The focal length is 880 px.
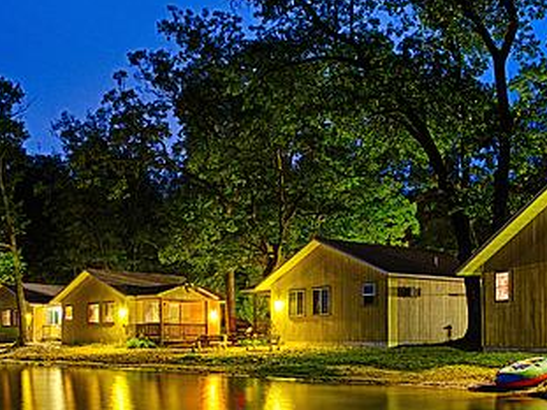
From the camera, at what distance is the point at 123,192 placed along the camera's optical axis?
54896 millimetres

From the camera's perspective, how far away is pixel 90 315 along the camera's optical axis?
2393 inches

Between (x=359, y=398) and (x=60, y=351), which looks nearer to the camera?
(x=359, y=398)

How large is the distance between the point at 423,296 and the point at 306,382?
15.3m

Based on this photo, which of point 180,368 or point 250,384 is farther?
point 180,368

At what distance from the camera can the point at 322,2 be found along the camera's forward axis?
3370cm

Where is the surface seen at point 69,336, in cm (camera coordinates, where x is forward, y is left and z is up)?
(6272, 1496, -965)

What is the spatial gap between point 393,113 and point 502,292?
25.2 ft

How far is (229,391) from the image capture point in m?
23.8

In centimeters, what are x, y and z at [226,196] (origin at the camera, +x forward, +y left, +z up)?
(4893, 271, 45)

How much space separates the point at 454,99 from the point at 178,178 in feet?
89.8

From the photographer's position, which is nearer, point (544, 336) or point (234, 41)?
point (544, 336)

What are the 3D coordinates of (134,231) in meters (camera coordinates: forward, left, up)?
(76.31, 12.27, -2.35)

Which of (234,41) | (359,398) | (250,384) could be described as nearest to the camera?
(359,398)

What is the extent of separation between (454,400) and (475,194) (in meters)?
13.4

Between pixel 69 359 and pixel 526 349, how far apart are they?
23.3 m

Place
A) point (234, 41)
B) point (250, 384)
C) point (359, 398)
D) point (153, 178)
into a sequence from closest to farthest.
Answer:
1. point (359, 398)
2. point (250, 384)
3. point (234, 41)
4. point (153, 178)

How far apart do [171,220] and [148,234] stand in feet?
57.1

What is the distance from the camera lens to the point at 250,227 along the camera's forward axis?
162 feet

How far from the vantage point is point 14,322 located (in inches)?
2651

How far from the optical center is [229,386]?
25988mm

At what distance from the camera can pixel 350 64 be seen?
3313cm

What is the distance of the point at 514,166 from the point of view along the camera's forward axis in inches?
1294
